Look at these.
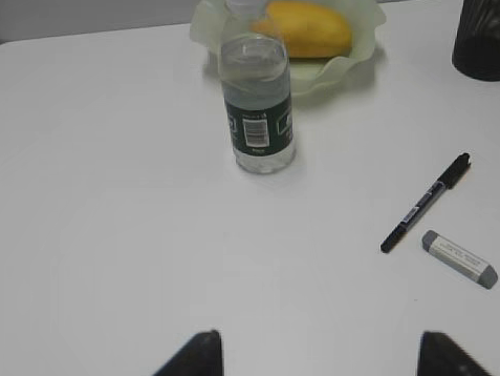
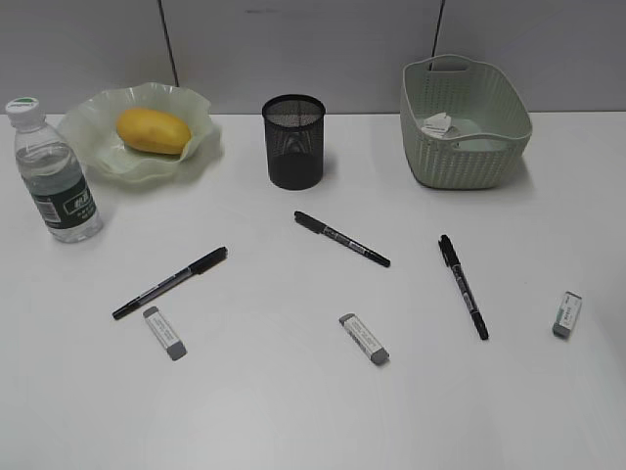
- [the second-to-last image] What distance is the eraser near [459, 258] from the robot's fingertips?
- 31.5 centimetres.
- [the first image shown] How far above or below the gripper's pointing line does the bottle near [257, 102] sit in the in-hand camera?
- Up: 1.7 centimetres.
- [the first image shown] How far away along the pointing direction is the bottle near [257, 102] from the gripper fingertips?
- 33.7 centimetres.
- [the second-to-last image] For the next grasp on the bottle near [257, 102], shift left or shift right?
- Left.
